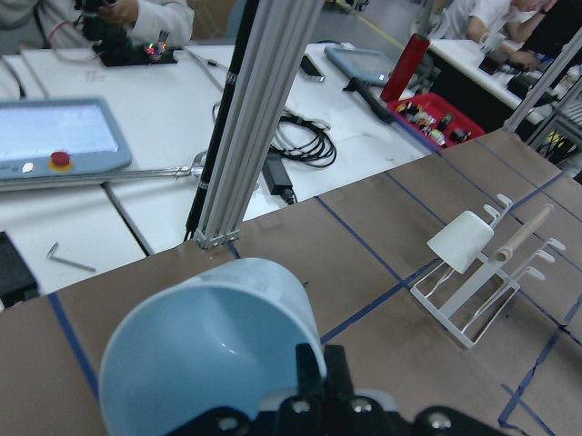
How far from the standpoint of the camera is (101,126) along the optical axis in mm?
828

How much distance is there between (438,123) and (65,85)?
3.570ft

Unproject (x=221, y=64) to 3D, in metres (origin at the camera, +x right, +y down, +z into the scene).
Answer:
(-0.211, -0.458, 1.238)

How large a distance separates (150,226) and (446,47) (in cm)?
201.3

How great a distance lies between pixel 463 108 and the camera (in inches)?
83.92

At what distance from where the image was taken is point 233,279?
154 mm

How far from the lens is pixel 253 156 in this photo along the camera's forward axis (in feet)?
1.791

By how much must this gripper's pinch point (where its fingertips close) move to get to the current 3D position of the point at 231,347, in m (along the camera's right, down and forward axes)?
(-0.042, 0.004, 0.043)

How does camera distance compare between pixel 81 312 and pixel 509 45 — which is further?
pixel 509 45

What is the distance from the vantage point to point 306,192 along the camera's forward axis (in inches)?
37.72

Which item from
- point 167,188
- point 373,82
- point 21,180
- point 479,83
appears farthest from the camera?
point 479,83

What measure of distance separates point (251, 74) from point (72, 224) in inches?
16.70

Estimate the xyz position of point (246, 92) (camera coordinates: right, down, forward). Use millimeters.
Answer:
(-51, -142, 469)

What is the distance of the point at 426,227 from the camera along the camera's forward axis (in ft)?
2.896

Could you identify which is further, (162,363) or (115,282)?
(115,282)

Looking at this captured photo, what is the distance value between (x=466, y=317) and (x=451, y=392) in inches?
6.27

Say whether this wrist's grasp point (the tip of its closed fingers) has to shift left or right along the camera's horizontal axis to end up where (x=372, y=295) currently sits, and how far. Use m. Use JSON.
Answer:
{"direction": "right", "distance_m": 0.118}

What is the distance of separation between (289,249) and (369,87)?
943mm

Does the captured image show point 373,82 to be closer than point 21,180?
No

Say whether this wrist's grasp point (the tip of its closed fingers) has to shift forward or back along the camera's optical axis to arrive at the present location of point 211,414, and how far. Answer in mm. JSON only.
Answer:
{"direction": "back", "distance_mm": 54}

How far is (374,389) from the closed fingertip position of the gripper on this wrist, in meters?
0.462

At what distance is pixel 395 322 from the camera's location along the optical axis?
0.672 metres

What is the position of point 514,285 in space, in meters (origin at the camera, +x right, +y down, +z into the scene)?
(0.438, 0.131, 0.835)

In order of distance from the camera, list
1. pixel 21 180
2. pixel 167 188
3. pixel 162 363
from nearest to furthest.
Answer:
pixel 162 363 < pixel 21 180 < pixel 167 188

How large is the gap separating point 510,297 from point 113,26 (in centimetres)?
106.8

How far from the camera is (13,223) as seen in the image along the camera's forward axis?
25.65 inches

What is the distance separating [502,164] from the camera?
4.018 feet
